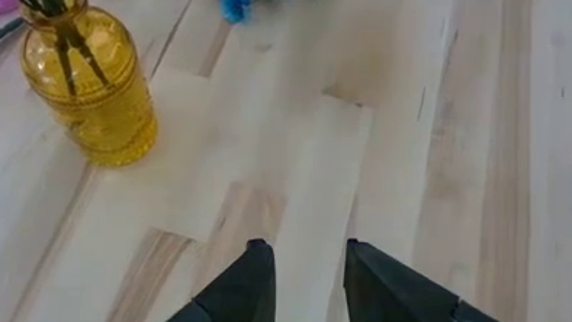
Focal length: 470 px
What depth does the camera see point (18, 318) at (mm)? 281
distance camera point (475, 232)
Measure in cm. 32.7
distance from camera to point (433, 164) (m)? 0.350
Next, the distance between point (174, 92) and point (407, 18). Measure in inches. 8.3
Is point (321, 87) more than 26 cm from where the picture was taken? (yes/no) yes
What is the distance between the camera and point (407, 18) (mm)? 416
